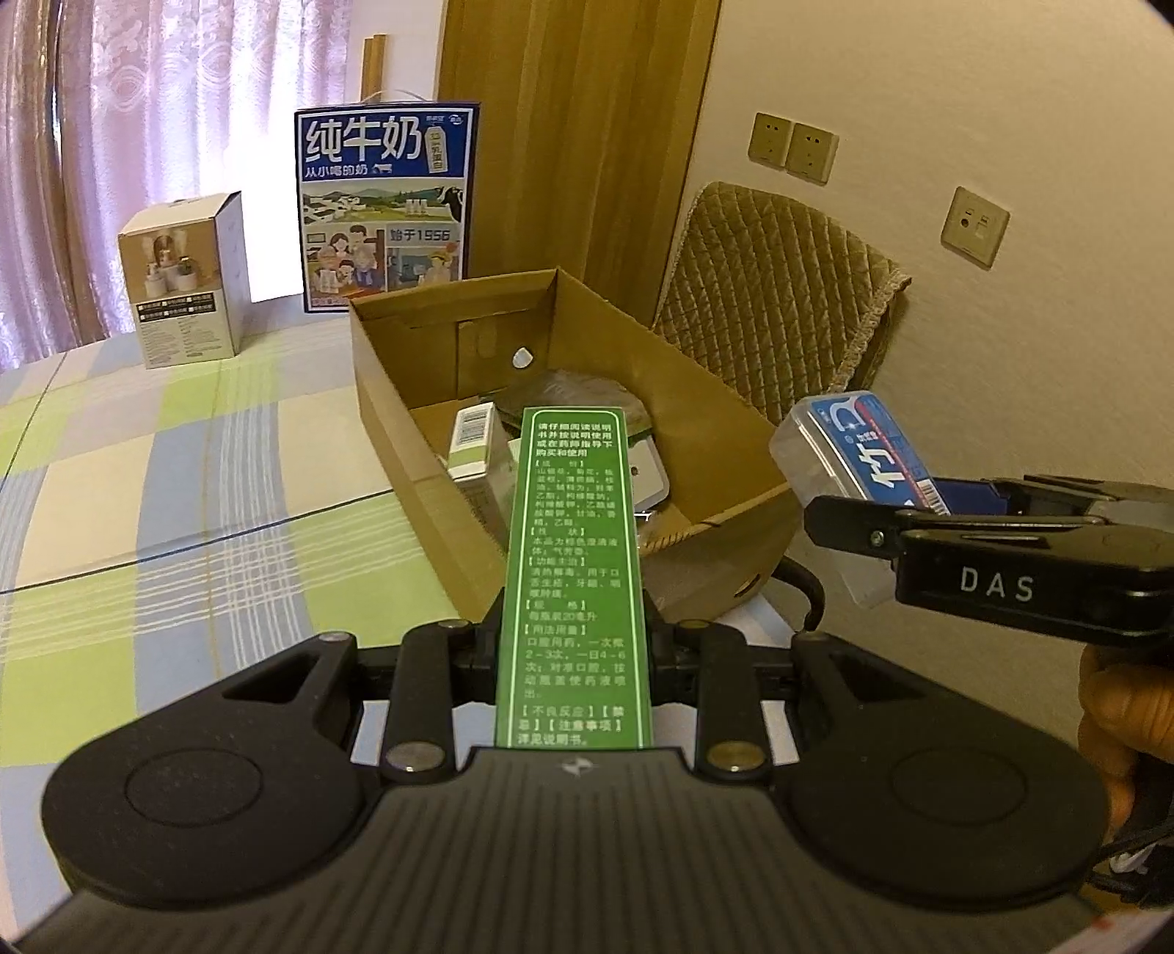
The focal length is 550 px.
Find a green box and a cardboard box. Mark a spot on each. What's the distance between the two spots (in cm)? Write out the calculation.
Green box: at (572, 671), depth ≈ 10.2 cm
Cardboard box: at (185, 266), depth ≈ 47.2 cm
Difference in the image plane ≈ 51.6 cm
Depth difference = 47.2 - 10.2 = 37.0 cm
Straight-line distance = √(difference in the image plane² + depth difference²) = √(51.6² + 37.0²) = 63.5 cm
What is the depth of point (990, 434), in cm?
60.6
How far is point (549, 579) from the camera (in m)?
0.117
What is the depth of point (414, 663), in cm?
8.7
